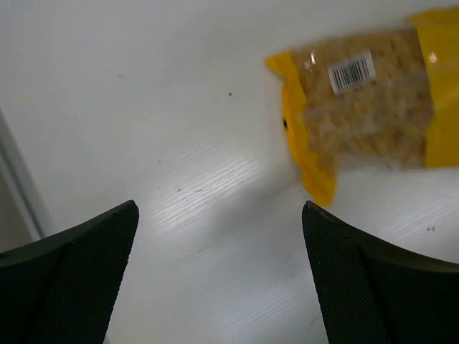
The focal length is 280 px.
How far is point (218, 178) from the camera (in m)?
0.329
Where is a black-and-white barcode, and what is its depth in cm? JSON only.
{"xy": [354, 72], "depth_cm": 25.5}
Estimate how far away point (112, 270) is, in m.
0.120
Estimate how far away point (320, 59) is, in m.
0.274
